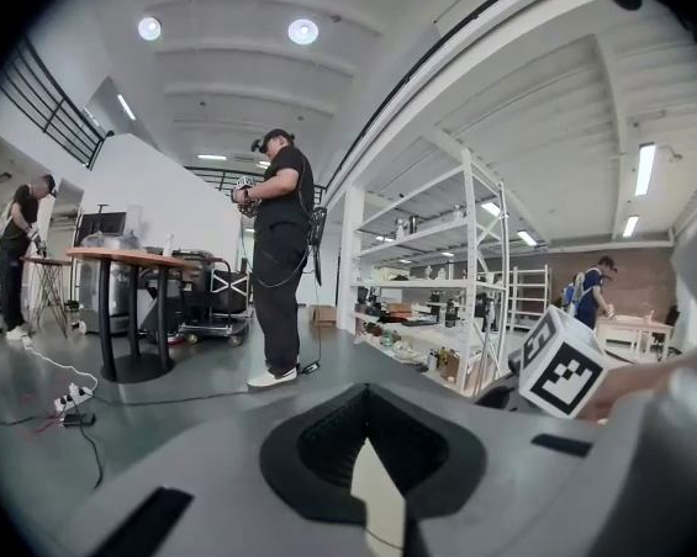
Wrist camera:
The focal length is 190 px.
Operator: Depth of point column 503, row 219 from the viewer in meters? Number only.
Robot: 1.28
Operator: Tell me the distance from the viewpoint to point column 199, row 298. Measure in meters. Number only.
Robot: 1.48
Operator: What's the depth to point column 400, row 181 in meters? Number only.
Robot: 3.04
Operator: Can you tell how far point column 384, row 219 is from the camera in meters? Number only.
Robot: 2.27
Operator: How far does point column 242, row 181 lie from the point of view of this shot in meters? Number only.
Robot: 1.03
